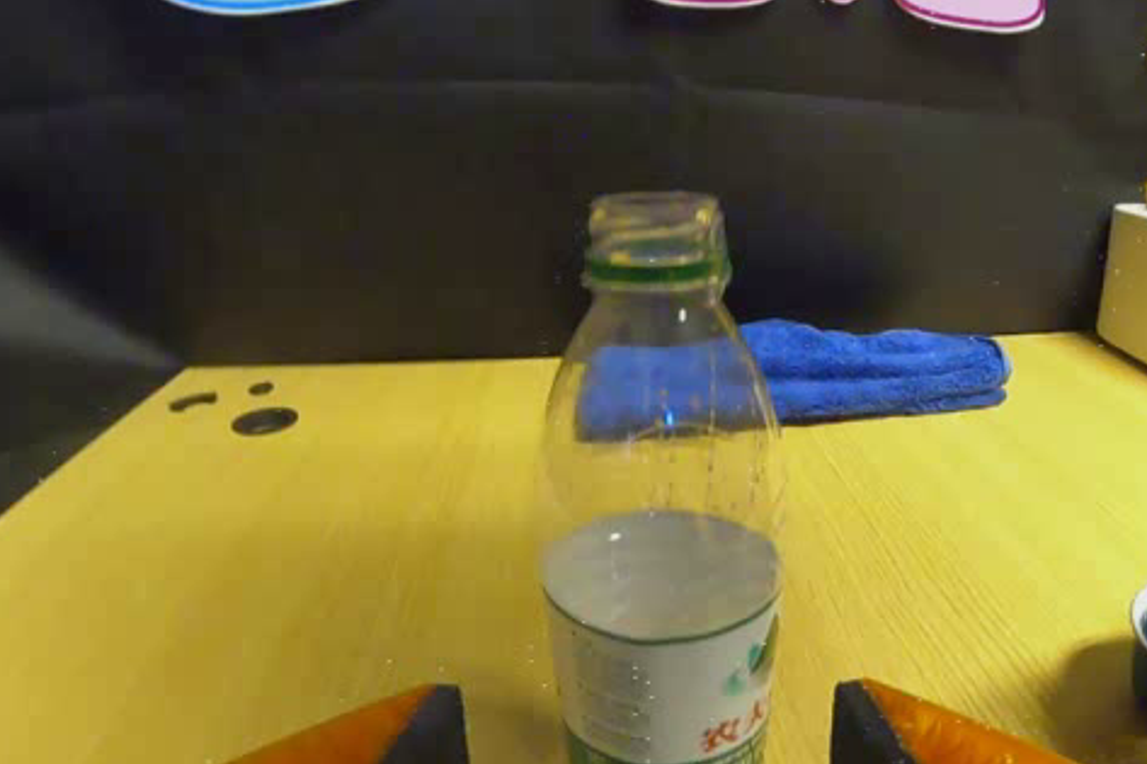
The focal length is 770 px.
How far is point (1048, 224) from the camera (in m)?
0.646
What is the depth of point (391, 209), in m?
0.554
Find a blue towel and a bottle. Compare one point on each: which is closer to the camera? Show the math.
Blue towel: at (830, 372), depth ~ 55.1 cm
Bottle: at (658, 408), depth ~ 15.4 cm
Depths: 15.4 < 55.1
Closer: bottle
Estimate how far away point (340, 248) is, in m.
0.562
